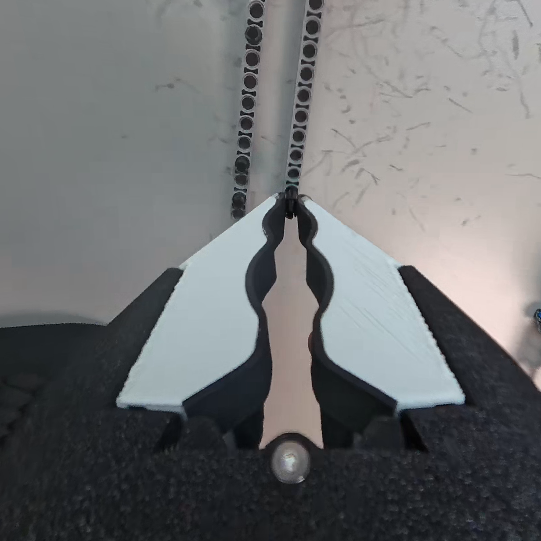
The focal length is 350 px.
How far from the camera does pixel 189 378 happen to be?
7.1 cm

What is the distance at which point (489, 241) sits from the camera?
0.174 meters

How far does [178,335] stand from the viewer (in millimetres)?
79

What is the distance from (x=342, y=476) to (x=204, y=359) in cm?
3.4

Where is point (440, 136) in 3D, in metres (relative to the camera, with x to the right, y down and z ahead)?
(0.076, -0.061, 0.148)

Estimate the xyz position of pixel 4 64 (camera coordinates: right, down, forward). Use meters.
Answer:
(-0.103, -0.081, 0.138)

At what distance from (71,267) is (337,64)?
15.8 cm

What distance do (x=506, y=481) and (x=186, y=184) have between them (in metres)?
0.148

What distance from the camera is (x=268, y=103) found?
0.143 metres

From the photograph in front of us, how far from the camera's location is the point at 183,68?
0.448 feet

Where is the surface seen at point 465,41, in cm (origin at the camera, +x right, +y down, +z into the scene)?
(7.9, -9.3, 12.8)

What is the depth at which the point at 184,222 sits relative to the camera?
17.1cm

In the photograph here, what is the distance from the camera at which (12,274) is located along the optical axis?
18.6cm

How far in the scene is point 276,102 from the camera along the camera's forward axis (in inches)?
5.60

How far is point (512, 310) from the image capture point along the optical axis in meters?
0.195
